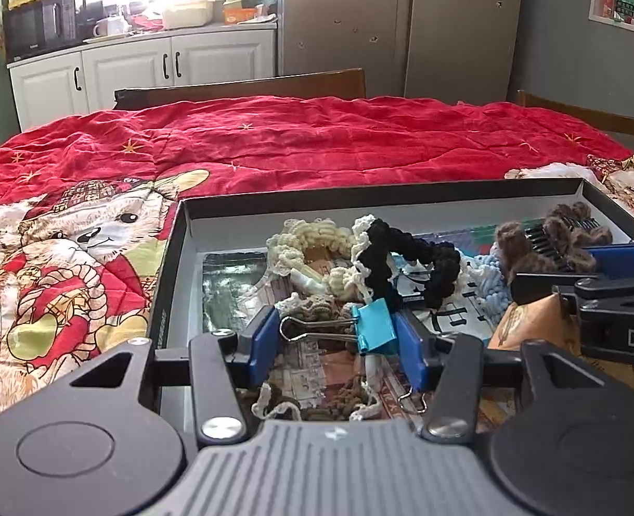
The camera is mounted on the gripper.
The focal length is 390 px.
Tell me the distance from the camera to the spot at pixel x=609, y=97. Tell me briefly. -> 88.2 centimeters, roughly.
What depth does the camera see the spot at pixel x=385, y=447 at? Answer in a sentence. -> The spot at pixel x=385, y=447 sits about 5.8 centimeters away.
If you measured from the camera, would the spot at pixel x=293, y=378 or the spot at pixel x=323, y=12 be closer? Answer in a sentence. -> The spot at pixel x=293, y=378 is the nearer one.
In this picture, how far from the camera is the spot at pixel x=306, y=174? Answer in a sentence. -> Its depth is about 33.1 centimeters.
Tell me the distance from the camera to the spot at pixel x=600, y=59. Tell me briefly. -> Approximately 87.2 centimeters.
What depth would a depth sensor at the camera report for the spot at pixel x=216, y=50? Answer in a sentence. -> The spot at pixel x=216, y=50 sits about 143.3 centimeters away.
